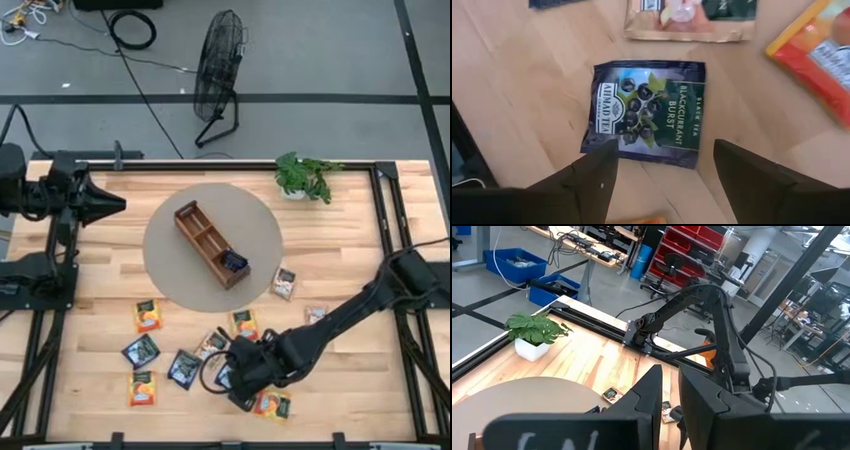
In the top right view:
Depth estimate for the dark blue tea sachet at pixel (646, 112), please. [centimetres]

Roughly 12.6 centimetres

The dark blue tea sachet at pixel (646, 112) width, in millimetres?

Roughly 72 millimetres

